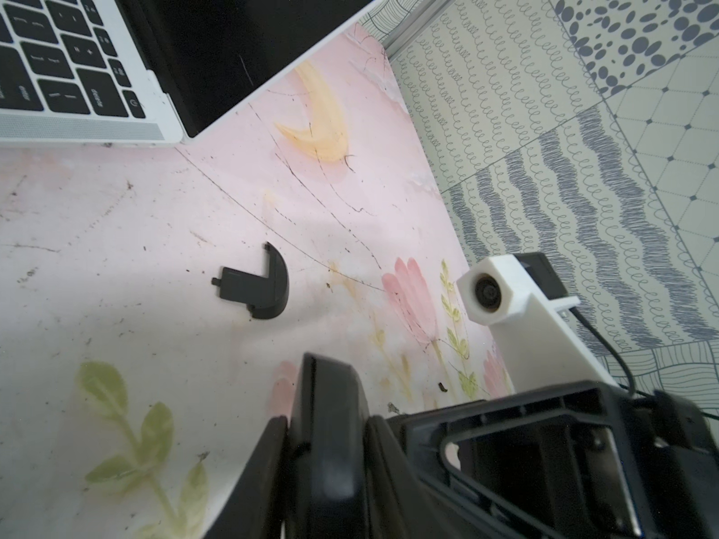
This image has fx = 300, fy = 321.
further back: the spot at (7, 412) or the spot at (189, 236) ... spot at (189, 236)
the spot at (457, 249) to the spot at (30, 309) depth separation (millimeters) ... 457
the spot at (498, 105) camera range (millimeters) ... 607
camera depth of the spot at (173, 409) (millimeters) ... 139
